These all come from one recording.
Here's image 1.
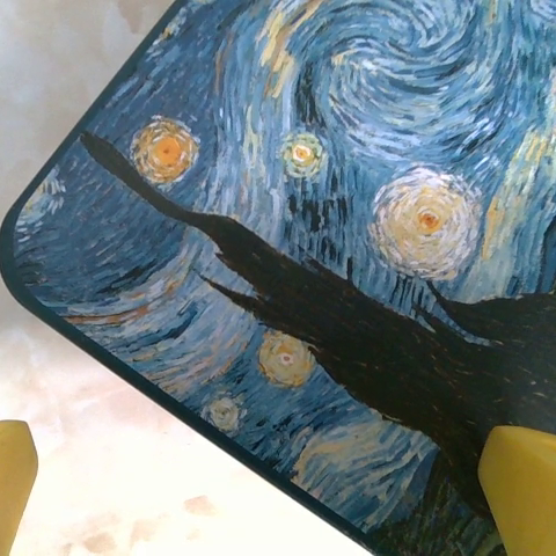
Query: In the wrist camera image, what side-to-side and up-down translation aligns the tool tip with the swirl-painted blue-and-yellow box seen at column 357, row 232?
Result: Right by 1.9 cm, then up by 4.2 cm
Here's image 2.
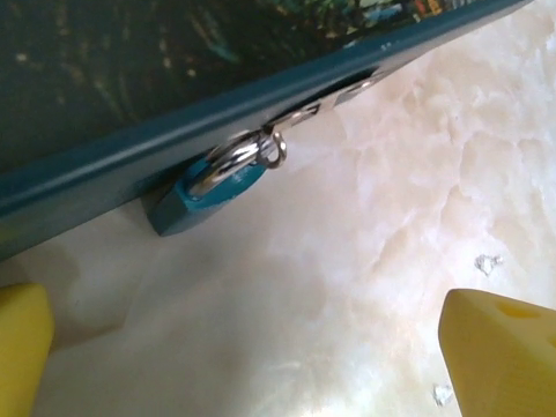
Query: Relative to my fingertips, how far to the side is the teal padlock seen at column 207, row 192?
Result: Left by 0.8 cm
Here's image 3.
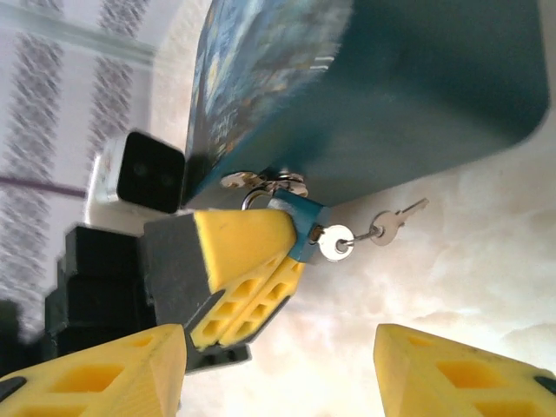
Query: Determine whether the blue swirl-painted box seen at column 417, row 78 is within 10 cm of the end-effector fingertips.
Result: Yep
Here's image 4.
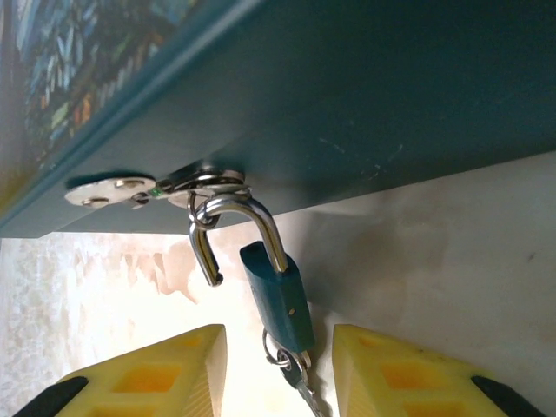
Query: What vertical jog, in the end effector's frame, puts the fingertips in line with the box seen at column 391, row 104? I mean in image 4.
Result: Up by 6.5 cm
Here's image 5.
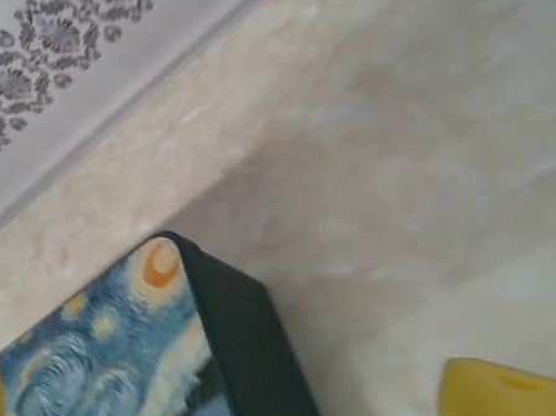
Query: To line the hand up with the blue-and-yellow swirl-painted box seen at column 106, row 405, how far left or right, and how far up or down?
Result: Left by 4.6 cm, then down by 8.9 cm
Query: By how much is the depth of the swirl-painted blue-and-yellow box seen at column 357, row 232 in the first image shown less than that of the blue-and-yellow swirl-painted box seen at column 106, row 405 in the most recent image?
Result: 11.0 cm
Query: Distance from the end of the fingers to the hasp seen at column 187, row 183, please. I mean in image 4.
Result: 5.1 cm
